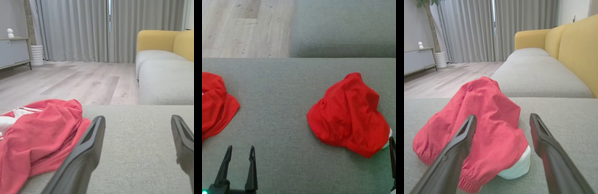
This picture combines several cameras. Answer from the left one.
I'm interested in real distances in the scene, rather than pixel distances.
spatial distance the point at <58, 2> to the point at <39, 66> = 5 ft
the curtains at pixel <79, 18> distance to camera = 12 ft
the point at <39, 66> camera distance = 11 ft
the point at <49, 81> z-depth = 8 ft
the point at <10, 28> distance from lens = 10 ft
the curtains at pixel <79, 18> → the point at <10, 28> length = 4 ft
the point at <58, 2> depth from viewpoint = 12 ft
Euclidean distance the point at <46, 147> to the point at <49, 81> = 7 ft
